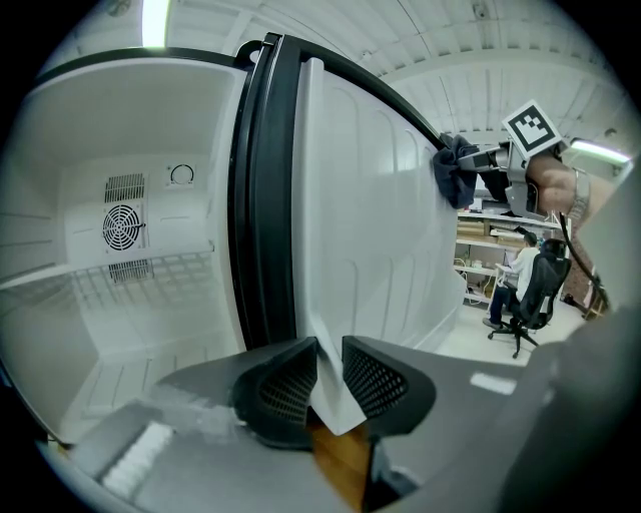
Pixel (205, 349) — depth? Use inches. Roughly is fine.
It's roughly 9 inches from the lens.
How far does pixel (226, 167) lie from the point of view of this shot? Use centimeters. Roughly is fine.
Roughly 11 centimeters.
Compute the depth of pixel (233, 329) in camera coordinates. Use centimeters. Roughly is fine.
About 13 centimeters.
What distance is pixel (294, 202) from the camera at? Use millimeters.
Estimated at 98 millimeters.
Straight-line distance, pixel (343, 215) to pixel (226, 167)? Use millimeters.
Straight line: 114 millimeters.
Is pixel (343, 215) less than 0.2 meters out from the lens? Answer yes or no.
yes
